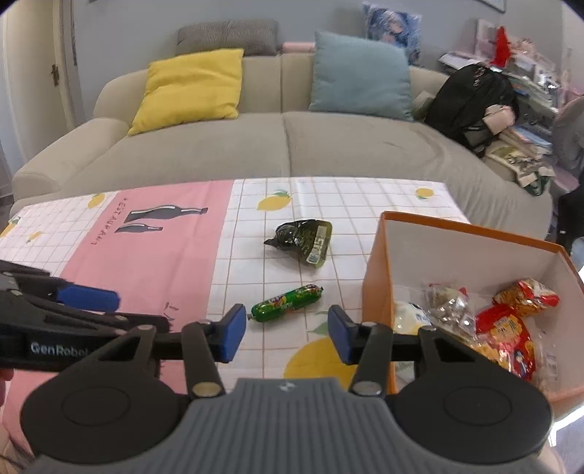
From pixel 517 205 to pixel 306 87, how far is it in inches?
38.50

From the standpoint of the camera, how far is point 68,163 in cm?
70.5

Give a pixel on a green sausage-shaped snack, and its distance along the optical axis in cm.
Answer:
(287, 303), 30.8 cm

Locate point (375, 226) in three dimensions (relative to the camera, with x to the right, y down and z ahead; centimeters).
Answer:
(14.8, -3.4, 45.3)

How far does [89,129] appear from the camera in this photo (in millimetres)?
882

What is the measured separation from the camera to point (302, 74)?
41.61 inches

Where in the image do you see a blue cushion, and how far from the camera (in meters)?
(361, 76), 0.955 meters

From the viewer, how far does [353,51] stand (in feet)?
3.066

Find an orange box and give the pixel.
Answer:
[376,278]

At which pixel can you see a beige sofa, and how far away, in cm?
[284,146], 75.2 cm

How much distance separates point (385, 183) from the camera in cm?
57.4

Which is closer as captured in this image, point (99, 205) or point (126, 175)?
point (99, 205)

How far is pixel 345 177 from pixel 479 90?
2.525ft

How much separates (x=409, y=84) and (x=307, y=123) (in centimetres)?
55.5

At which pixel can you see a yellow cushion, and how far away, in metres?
(190,87), 0.898 metres

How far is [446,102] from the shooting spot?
864 mm

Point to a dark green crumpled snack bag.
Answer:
[300,240]

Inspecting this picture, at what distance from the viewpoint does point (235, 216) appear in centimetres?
47.2

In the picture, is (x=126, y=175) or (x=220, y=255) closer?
(x=220, y=255)

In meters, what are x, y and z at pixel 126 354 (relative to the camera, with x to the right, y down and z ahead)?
(-0.052, 0.035, 0.072)

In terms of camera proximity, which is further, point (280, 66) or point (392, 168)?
point (280, 66)

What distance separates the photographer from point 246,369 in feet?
0.864

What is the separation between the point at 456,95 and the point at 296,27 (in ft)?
2.738
